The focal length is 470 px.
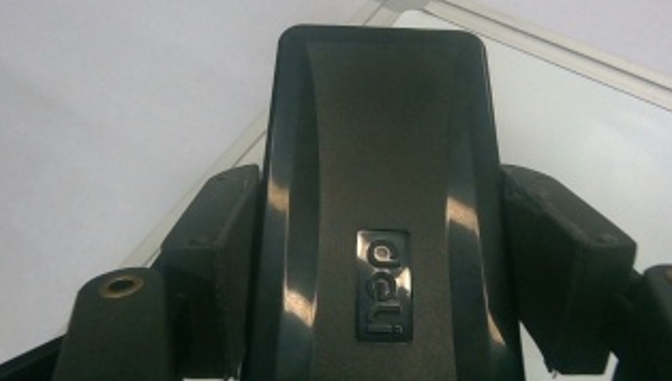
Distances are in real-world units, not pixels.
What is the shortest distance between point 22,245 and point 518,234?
17.1 cm

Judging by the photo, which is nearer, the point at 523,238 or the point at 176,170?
the point at 523,238

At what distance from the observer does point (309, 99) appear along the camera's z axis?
9.4 cm

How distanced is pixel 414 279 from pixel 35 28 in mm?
240

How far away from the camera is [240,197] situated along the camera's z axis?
0.084m

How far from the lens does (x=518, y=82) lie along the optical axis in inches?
7.83

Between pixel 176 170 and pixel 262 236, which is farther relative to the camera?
pixel 176 170

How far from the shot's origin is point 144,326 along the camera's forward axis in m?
0.060

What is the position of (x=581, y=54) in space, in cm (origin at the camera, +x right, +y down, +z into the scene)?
(10.9, -6.0, 20.5)

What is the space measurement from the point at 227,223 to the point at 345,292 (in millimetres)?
23

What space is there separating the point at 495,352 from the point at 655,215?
12.9 centimetres

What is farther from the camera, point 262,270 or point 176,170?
point 176,170

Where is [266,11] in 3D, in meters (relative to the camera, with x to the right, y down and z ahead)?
(-0.035, -0.089, 0.236)

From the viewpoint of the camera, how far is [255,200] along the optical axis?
8.9 cm

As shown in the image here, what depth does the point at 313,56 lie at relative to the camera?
9.7cm

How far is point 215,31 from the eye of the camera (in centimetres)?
22.9

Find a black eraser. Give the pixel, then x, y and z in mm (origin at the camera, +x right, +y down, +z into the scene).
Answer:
[377, 270], at (7, 14, 81)

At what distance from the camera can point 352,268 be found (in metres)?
0.081
